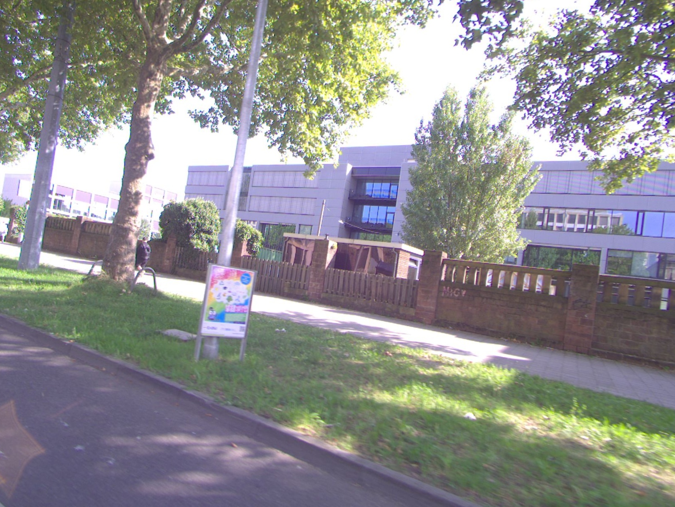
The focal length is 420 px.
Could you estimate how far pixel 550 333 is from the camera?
43.2 ft

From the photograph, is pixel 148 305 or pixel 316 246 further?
pixel 316 246

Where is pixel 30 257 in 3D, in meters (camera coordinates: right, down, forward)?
(-9.75, 0.12, 12.83)

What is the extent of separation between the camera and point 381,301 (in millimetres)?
15987

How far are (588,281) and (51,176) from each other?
56.3 feet

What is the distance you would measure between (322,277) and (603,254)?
36449 mm

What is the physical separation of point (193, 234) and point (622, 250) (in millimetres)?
40536

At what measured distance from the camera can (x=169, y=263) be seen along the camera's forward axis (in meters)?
21.9

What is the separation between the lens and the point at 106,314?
758cm

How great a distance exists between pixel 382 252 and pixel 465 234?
989 cm

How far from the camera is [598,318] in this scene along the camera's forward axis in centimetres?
1262

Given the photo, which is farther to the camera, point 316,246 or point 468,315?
point 316,246

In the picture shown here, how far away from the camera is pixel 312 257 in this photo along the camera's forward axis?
19.1 metres

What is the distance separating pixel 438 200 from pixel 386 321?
12.6 meters

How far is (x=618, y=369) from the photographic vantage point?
10.4m

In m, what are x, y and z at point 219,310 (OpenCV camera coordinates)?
(-1.52, 0.71, 5.29)

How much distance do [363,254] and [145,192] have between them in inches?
374

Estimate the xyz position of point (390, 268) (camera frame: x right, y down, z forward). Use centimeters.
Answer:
(219, 62, 1719)

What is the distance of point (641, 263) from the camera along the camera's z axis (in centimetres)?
4073

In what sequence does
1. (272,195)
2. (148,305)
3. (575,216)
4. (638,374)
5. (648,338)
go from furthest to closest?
1. (272,195)
2. (575,216)
3. (648,338)
4. (638,374)
5. (148,305)

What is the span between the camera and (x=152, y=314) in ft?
27.2

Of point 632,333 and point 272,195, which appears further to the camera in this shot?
point 272,195

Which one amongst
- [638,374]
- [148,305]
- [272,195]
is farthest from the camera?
[272,195]
